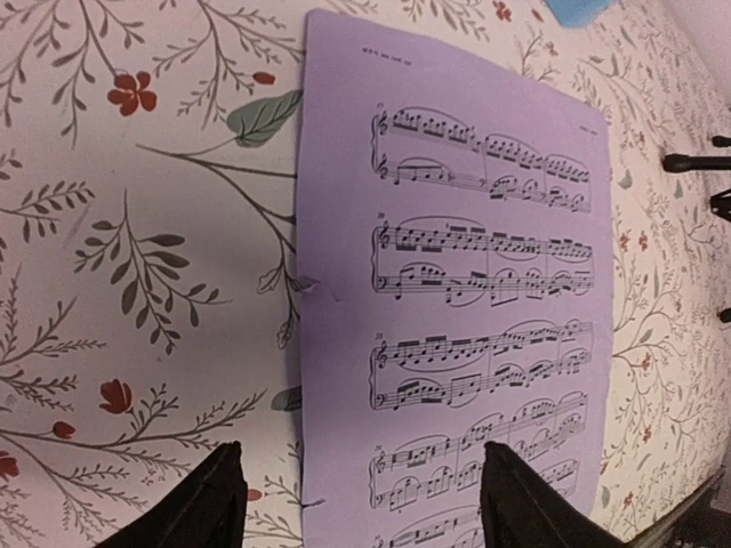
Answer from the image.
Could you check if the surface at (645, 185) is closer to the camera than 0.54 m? Yes.
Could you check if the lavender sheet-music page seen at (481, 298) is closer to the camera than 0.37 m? Yes.
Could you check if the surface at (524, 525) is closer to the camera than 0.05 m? No.
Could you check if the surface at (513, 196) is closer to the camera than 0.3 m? Yes.
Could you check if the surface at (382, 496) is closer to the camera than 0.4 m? Yes.
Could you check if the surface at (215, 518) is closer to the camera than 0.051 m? No.
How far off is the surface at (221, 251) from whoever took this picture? That's 0.125 m.
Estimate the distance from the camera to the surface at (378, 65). I'd estimate 0.154 m.
